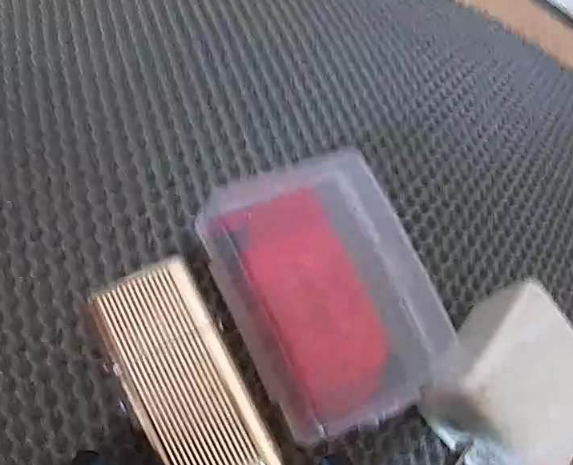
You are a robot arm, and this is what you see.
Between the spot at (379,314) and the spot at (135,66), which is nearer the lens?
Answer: The spot at (379,314)
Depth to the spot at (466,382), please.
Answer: Roughly 4.8 in
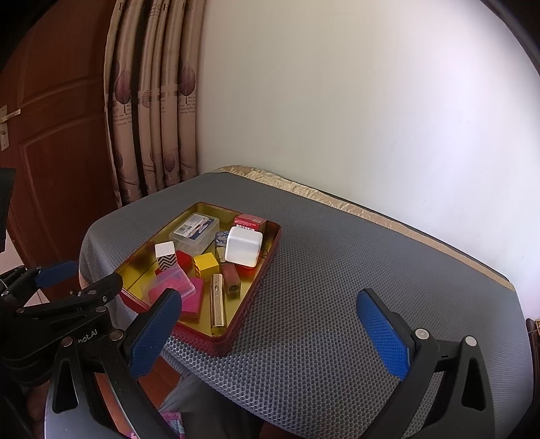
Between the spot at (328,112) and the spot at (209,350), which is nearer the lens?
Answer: The spot at (209,350)
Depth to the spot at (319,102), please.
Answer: Roughly 20.8 in
